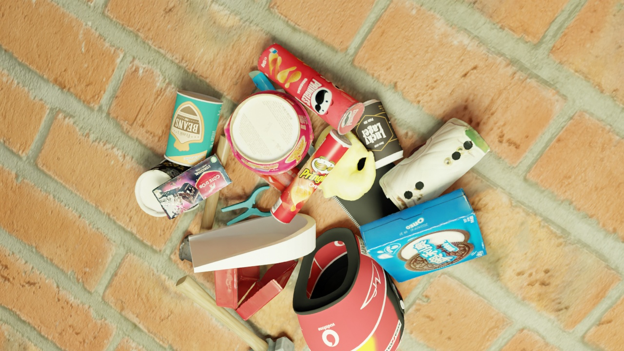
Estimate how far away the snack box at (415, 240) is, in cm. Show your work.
Edge pixels: (372, 257), (477, 218)
Real size across the view ≈ 21.6 cm
Size in pixels = sqrt((477 - 372)^2 + (257 - 218)^2) = 112 px
Focal length ≈ 450 px
Depth = focal length * real size / size in pixels = 450 * 21.6 / 112 = 86.8 cm
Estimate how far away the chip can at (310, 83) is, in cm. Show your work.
Edge pixels: (264, 50), (357, 122)
Real size across the view ≈ 23.5 cm
Size in pixels = sqrt((357 - 264)^2 + (122 - 50)^2) = 118 px
Depth = focal length * real size / size in pixels = 450 * 23.5 / 118 = 89.6 cm
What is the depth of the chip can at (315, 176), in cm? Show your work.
Edge pixels: (343, 135), (276, 219)
Real size across the view ≈ 21.7 cm
Size in pixels = sqrt((343 - 276)^2 + (219 - 135)^2) = 107 px
Depth = focal length * real size / size in pixels = 450 * 21.7 / 107 = 91.3 cm
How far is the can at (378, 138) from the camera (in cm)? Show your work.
Edge pixels: (364, 101), (391, 162)
Real size across the view ≈ 13.5 cm
Size in pixels = sqrt((391 - 364)^2 + (162 - 101)^2) = 67 px
Depth = focal length * real size / size in pixels = 450 * 13.5 / 67 = 90.7 cm
